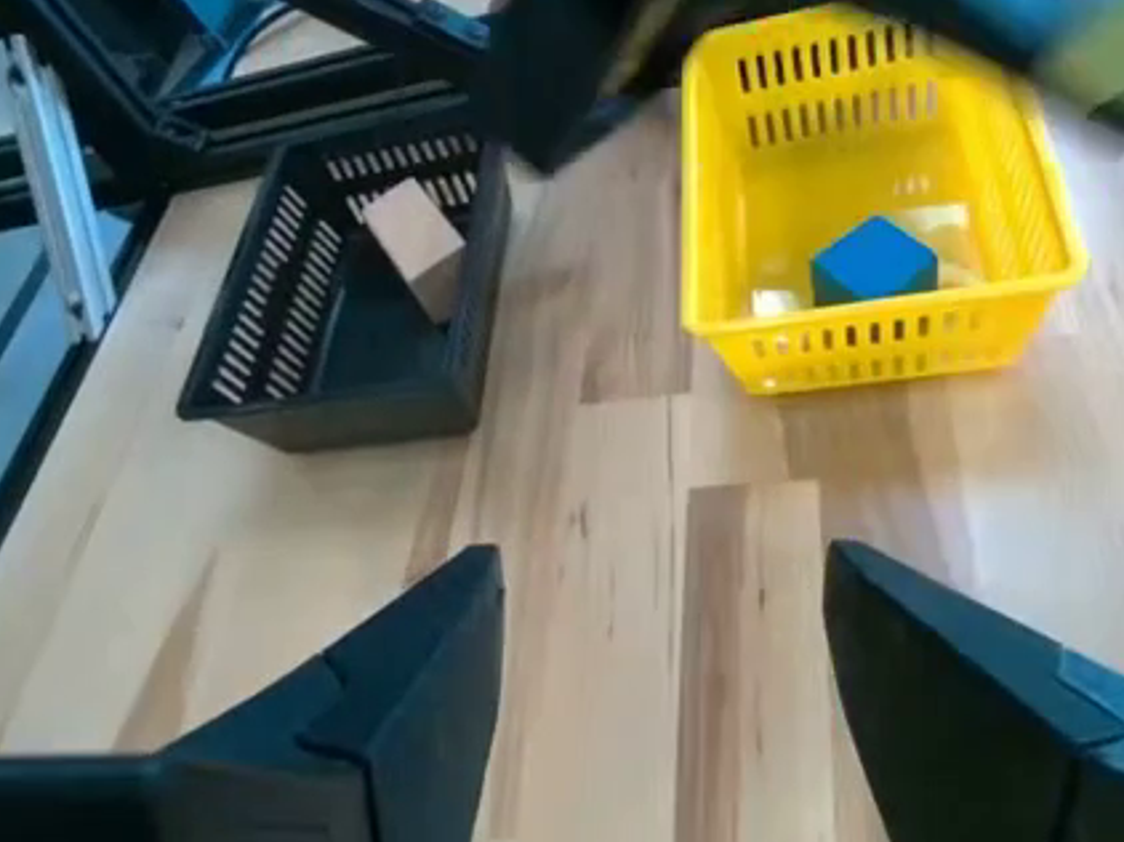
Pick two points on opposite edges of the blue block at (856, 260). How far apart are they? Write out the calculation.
Actual size: about 3.8 cm
Edges: (812, 266), (931, 250)
Apparent size = sqrt((931 - 812)^2 + (266 - 250)^2) = 120 px
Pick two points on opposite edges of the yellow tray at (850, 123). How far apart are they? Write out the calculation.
Actual size: about 11.3 cm
Edges: (684, 214), (1057, 171)
Apparent size = sqrt((1057 - 684)^2 + (214 - 171)^2) = 375 px
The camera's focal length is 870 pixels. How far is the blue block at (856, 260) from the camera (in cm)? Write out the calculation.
Distance = focal length * actual size / apparent size = 870 * 3.8 / 120 = 27.6 cm
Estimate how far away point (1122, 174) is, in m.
0.32
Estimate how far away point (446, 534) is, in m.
0.32
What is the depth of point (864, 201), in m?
0.35
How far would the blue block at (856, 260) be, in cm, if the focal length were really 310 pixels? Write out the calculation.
Distance = focal length * actual size / apparent size = 310 * 3.8 / 120 = 9.8 cm
